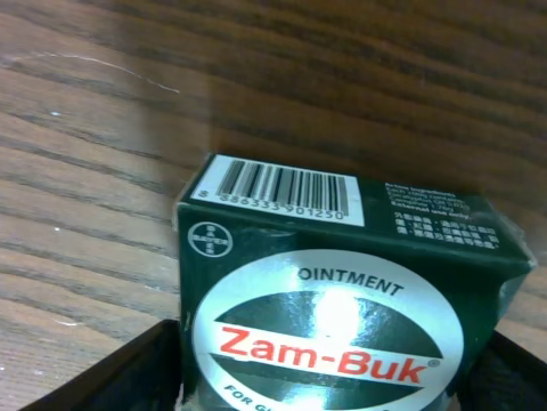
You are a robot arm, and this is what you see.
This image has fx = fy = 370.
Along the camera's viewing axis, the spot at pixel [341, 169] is 8.2 cm out.
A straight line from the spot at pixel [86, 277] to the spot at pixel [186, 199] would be 6.4 cm long.
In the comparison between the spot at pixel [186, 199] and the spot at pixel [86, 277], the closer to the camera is the spot at pixel [186, 199].
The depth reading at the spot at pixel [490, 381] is 7.1 cm.
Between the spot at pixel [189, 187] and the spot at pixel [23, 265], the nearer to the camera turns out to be the spot at pixel [189, 187].
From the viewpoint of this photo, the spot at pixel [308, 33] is 6.9 cm away.
